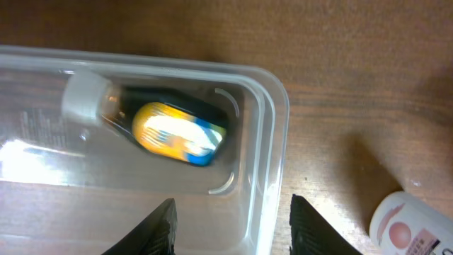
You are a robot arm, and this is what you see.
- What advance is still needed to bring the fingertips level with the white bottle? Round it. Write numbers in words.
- Six centimetres.
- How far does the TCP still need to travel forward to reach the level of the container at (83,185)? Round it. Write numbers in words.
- Eleven centimetres.
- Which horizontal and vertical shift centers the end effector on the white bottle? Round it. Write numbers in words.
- Fifteen centimetres to the right and eight centimetres down.
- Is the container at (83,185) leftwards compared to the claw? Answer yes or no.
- Yes.
